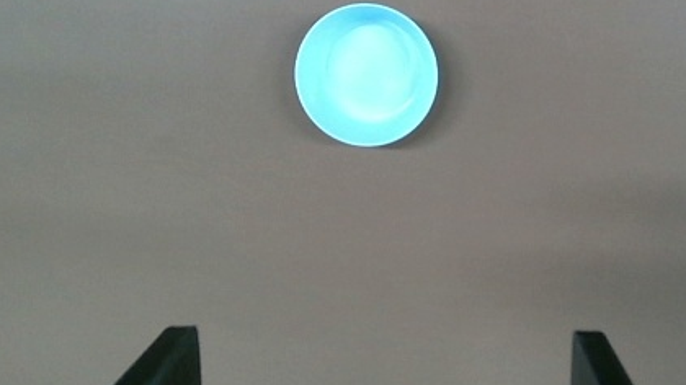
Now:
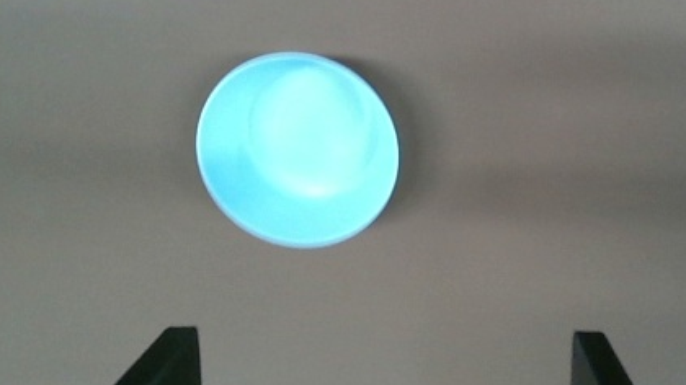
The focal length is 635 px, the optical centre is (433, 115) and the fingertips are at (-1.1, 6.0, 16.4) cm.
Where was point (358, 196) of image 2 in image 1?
[401, 118]
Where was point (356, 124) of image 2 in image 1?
[404, 69]
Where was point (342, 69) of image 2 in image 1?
[402, 17]
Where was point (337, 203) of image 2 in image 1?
[387, 123]
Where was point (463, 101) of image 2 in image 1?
[483, 53]
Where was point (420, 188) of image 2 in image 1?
[449, 118]
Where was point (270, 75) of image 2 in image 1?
[348, 25]
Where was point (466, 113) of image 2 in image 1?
[485, 62]
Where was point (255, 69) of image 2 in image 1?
[342, 14]
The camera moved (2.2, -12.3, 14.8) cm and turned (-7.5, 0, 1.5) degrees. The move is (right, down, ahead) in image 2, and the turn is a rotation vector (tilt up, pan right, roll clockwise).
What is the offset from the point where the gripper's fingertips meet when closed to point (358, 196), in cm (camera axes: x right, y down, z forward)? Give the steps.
Match in image 1: (401, 118)
Lens distortion: small
Corrected for the turn = (401, 118) rotated by (7.5, 0, -1.5) degrees = (400, 35)
Shift in y = 35 − 196 = -161 px
Pixels from centre = 35 − 115 = -80 px
Depth = (focal length × move down − pixels from centre × move ahead) ÷ shift = (635 × (-12.3) − (-80) × 14.8) ÷ (-161) = (-7810.5 − (-1184)) ÷ (-161) = -6626.5 ÷ (-161) = 41.2 cm
Right of the camera = (x − centre x) × depth ÷ focal length = (358 − 433) × 41.2 ÷ 635 = -4.9 cm
Down from the camera = (y − centre y) × depth ÷ focal length = (196 − 115) × 41.2 ÷ 635 = 5.3 cm
Offset = (right, down, depth) − fingertips = (-4.9, 5.3, 41.2) − (-1.1, 6.0, 16.4) = (-3.8, -0.7, 24.8) cm
Is that point where the fingertips would close? no
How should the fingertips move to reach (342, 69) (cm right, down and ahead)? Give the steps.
Match in image 1: (402, 17)
Lens distortion: small
Corrected for the turn = (402, 17) rotated by (7.5, 0, -1.5) degrees = (397, -69)
Shift in y = -69 − 69 = -138 px
Pixels from centre = -69 − 115 = -184 px
Depth = (focal length × move down − pixels from centre × move ahead) ÷ shift = (635 × (-12.3) − (-184) × 14.8) ÷ (-138) = (-7810.5 − (-2723.2)) ÷ (-138) = -5087.3 ÷ (-138) = 36.9 cm
Right of the camera = (x − centre x) × depth ÷ focal length = (342 − 433) × 36.9 ÷ 635 = -5.3 cm
Down from the camera = (y − centre y) × depth ÷ focal length = (69 − 115) × 36.9 ÷ 635 = -2.7 cm
Offset = (right, down, depth) − fingertips = (-5.3, -2.7, 36.9) − (-1.1, 6.0, 16.4) = (-4.2, -8.7, 20.5) cm
Is that point where the fingertips would close? no
